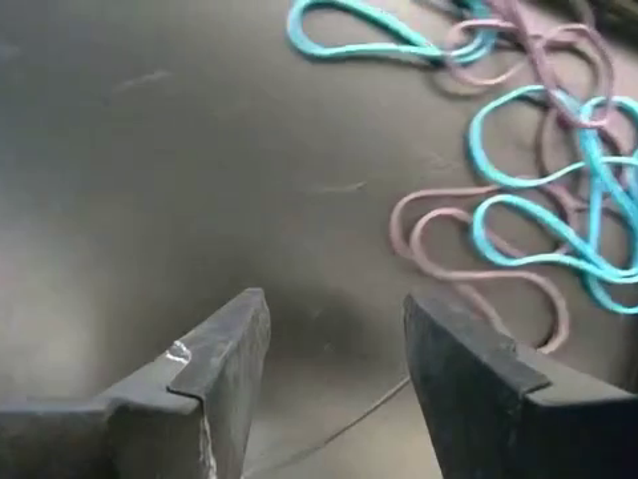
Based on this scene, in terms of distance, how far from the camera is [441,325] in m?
0.08

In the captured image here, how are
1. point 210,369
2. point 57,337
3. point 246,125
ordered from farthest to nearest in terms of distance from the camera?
point 246,125
point 57,337
point 210,369

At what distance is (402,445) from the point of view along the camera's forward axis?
0.18m

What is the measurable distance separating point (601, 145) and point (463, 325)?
0.17 m

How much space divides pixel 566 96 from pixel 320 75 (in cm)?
11.6

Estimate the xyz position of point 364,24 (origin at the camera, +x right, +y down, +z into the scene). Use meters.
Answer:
(0.021, -0.097, 0.196)

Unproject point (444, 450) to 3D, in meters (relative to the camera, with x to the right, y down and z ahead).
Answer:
(0.024, 0.041, 0.084)

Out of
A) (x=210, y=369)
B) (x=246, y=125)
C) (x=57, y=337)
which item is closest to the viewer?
(x=210, y=369)

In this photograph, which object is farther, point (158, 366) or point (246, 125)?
point (246, 125)

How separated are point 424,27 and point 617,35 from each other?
0.09 meters

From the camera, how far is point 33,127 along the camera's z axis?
0.17 metres

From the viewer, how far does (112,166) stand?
171mm

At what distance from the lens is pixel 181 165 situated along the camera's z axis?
176 millimetres

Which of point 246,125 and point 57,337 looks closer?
point 57,337

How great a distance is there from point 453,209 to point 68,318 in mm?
164

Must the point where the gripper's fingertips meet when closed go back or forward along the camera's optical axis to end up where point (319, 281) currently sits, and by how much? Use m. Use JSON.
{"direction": "forward", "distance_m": 0.071}

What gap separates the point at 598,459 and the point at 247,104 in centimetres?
17.0

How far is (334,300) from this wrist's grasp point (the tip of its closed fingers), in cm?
7.2

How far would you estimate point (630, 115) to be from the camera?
208 mm

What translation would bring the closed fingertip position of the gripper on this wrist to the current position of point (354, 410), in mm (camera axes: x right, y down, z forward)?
(8, 51, 67)

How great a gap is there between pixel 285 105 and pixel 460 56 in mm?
83

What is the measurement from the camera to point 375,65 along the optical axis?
19.6 centimetres

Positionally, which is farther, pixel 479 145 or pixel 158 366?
pixel 479 145

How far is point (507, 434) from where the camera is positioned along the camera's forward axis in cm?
6.4

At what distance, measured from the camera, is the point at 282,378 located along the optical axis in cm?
17.3

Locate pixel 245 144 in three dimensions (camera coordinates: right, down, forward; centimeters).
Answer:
(-3.1, -4.0, 18.2)

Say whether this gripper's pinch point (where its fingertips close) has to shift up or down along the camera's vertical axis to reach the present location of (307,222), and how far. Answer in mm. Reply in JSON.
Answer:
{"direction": "up", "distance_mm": 26}
